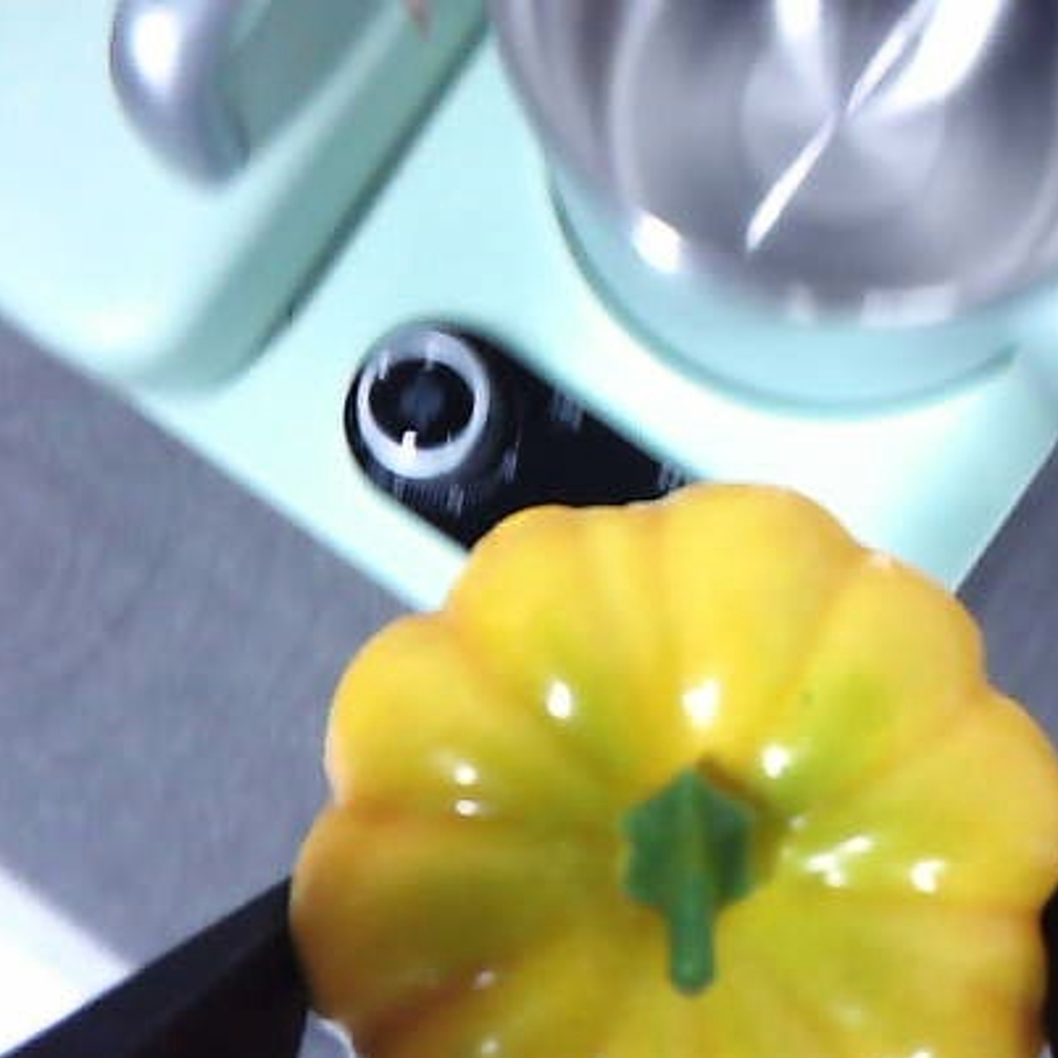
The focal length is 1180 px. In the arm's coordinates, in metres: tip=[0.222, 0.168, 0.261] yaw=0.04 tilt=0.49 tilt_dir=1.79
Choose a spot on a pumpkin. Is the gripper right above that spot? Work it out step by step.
Pumpkin: pixel (682, 872)
Spot straight below the gripper: (680, 912)
Error right in the image ~ 0.002 m
Error up in the image ~ 0.007 m
Image right, in the arm's axes = (cos(yaw), sin(yaw)) = (cos(0.04), sin(0.04)) = (0.999, 0.040)
Image up, in the arm's axes = (-sin(yaw), cos(yaw)) = (-0.040, 0.999)
Move = error right * image right + error up * image up = 0.002 * (0.999, 0.040) + 0.007 * (-0.040, 0.999) = (0.002, 0.007) m
New position = tip + move = (0.222, 0.168) + (0.002, 0.007) = (0.224, 0.175) m
Length of the move = sqrt(0.002**2 + 0.007**2) = 0.007 m
Lined up (within 0.02 m)? 0.007 < 0.02, so yes
